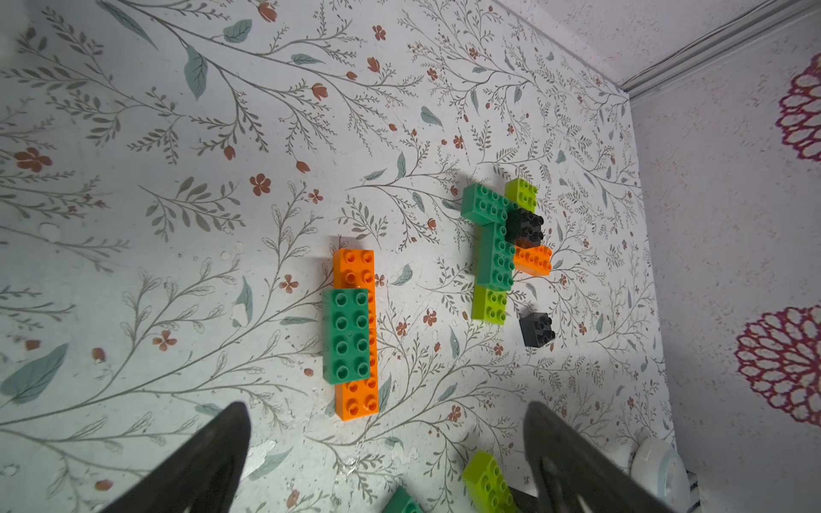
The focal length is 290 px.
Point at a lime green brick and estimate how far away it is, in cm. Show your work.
Location: (483, 478)
Edges: (469, 494), (503, 478)
Apparent size = √((503 − 469)² + (494 − 478)²) = 38 px
Actual size ≈ 3.7 cm
Depth = focal length × actual size ÷ apparent size = 290 × 3.7 ÷ 38 = 28.2 cm
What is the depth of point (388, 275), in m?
0.28
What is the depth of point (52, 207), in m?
0.18
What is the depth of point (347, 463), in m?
0.24
